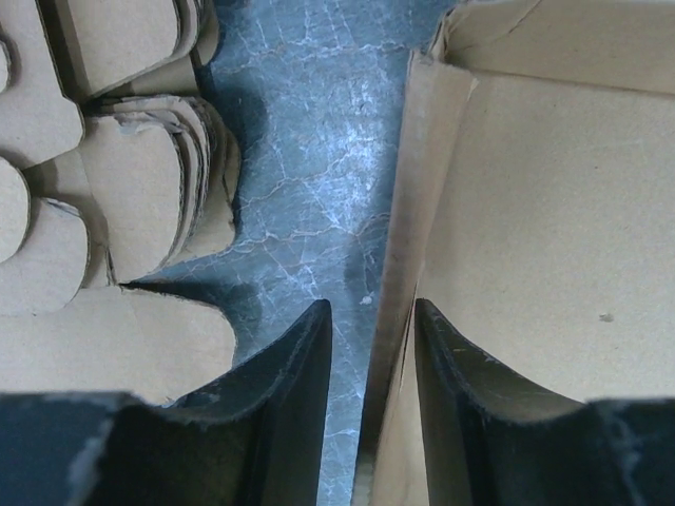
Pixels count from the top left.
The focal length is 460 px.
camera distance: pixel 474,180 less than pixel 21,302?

yes

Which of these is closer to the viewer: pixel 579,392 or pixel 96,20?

pixel 96,20

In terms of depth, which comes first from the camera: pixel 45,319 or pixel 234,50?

pixel 234,50

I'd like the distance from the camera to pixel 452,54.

0.129 metres

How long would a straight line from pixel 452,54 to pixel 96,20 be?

0.100 metres

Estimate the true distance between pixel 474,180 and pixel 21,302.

0.169 metres

